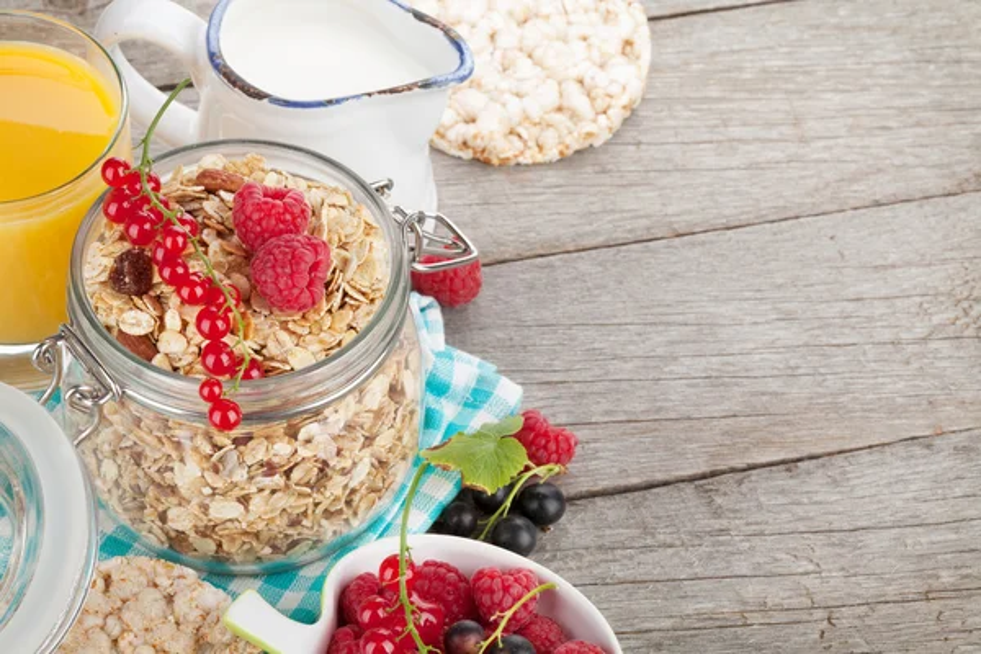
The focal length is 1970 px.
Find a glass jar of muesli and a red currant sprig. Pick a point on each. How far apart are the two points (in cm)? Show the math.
Glass jar of muesli: at (290, 412), depth ≈ 54.0 cm
Red currant sprig: at (177, 273), depth ≈ 52.3 cm
Difference across the image ≈ 4.7 cm
Depth difference = 54.0 − 52.3 = 1.7 cm
Distance = √(difference across the image² + depth difference²) = √(4.7² + 1.7²) = 5.0 cm
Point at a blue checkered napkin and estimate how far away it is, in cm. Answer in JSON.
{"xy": [443, 416], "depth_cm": 64.4}
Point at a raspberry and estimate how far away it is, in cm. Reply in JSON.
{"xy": [268, 213], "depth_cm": 53.2}
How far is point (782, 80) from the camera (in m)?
0.781
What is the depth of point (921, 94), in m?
0.782
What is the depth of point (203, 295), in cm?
52.2
